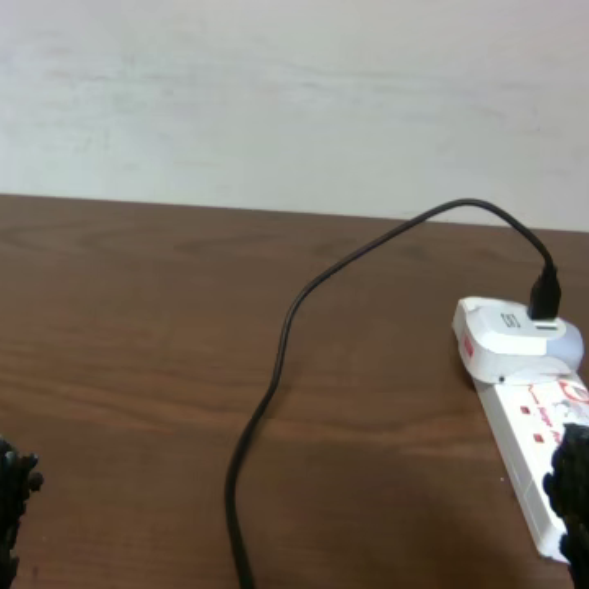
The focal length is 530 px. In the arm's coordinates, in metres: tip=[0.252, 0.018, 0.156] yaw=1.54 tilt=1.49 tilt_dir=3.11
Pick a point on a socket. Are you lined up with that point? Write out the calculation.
Socket: pixel (540, 429)
Spot straight below the gripper: below the picture
Gap right in the picture ≈ 0.153 m
Gap up in the picture ≈ 0.158 m
Picture right, in the arm's axes = (cos(yaw), sin(yaw)) = (cos(1.54), sin(1.54)) = (0.031, 1.000)
Picture up, in the arm's axes = (-sin(yaw), cos(yaw)) = (-1.000, 0.031)
Move = gap right * picture right + gap up * picture up = 0.153 * (0.031, 1.000) + 0.158 * (-1.000, 0.031) = (-0.153, 0.158) m
New position = tip + move = (0.252, 0.018) + (-0.153, 0.158) = (0.099, 0.176) m
Length of the move = sqrt((-0.153)^2 + 0.158^2) = 0.220 m
Lined up (within 0.02 m)? 0.220 >= 0.02, so no
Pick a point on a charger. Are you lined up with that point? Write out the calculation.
Charger: pixel (545, 296)
Spot straight below the gripper: below the picture
Gap right in the picture ≈ 0.172 m
Gap up in the picture ≈ 0.225 m
Picture right, in the arm's axes = (cos(yaw), sin(yaw)) = (cos(1.54), sin(1.54)) = (0.031, 1.000)
Picture up, in the arm's axes = (-sin(yaw), cos(yaw)) = (-1.000, 0.031)
Move = gap right * picture right + gap up * picture up = 0.172 * (0.031, 1.000) + 0.225 * (-1.000, 0.031) = (-0.220, 0.179) m
New position = tip + move = (0.252, 0.018) + (-0.220, 0.179) = (0.032, 0.197) m
Length of the move = sqrt((-0.220)^2 + 0.179^2) = 0.284 m
Lined up (within 0.02 m)? 0.284 >= 0.02, so no
